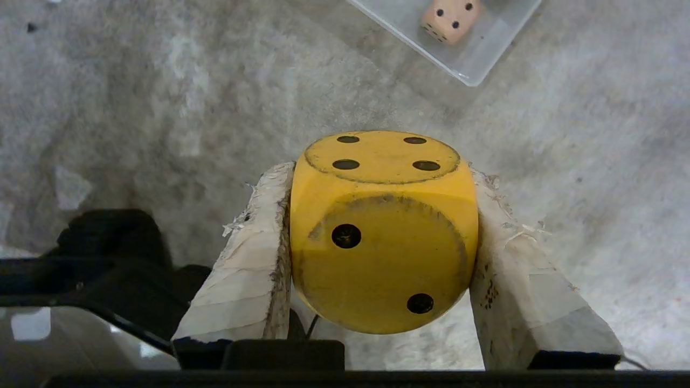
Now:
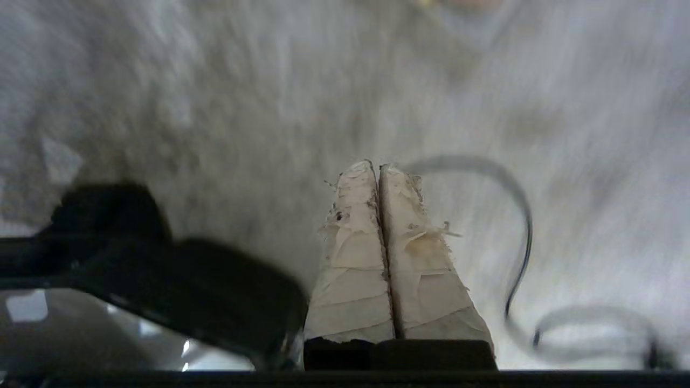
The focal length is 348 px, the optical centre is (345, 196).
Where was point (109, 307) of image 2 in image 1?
[112, 327]
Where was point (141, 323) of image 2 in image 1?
[141, 345]
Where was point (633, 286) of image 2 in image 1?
[632, 322]
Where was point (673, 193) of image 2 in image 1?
[663, 229]
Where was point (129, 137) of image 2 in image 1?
[139, 166]
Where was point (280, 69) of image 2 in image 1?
[286, 105]
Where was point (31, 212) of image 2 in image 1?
[36, 236]
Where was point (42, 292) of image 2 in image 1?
[47, 310]
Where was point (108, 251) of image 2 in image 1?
[113, 272]
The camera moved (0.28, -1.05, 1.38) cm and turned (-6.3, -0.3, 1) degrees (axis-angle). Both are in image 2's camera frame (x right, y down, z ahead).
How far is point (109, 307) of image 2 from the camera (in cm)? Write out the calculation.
Match in image 1: (112, 327)
Lens distortion: small
Corrected for the turn = (112, 327) rotated by (6.3, 0.3, -1) degrees = (125, 288)
Disparity in y = 288 - 307 = -19 px
Pixels from centre = 288 - 196 = 92 px
Depth = (focal length · move down - pixels from centre · move ahead) / disparity = (348 · (-1.05) - 92 · 1.38) / (-19) = (-365.4 - 126.96) / (-19) = -492.36 / (-19) = 25.9 cm
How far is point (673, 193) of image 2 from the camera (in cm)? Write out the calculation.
Match in image 1: (663, 229)
Lens distortion: small
Corrected for the turn = (663, 229) rotated by (6.3, 0.3, -1) degrees = (665, 185)
Disparity in x = 665 - 673 = -8 px, too small to triangulate
Estimated depth ≈ 47.0 cm
